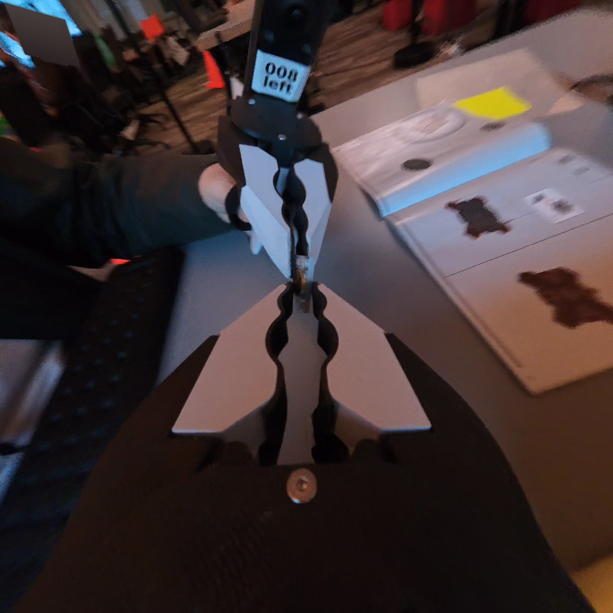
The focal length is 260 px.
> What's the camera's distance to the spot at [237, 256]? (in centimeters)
around 30.1 centimeters
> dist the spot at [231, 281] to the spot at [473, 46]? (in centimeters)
around 330.7 centimeters
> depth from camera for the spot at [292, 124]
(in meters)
around 0.205 meters
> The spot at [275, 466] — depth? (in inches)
around 2.1 inches
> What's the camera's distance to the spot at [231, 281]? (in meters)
around 0.278 meters
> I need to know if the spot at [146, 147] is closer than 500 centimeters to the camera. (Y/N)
Y
